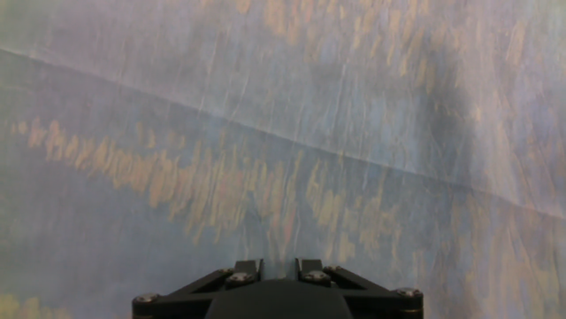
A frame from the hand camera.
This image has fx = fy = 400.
What distance separates the point at 407,197 from the point at 56,191 (centimeters)?
Answer: 22.5
Can you estimate how far the point at 220,211 is from the point at 464,214 (centimeters)?
Answer: 16.4
Please report the distance between the lens and the point at 468,100. Use centimeters.
Answer: 27.2
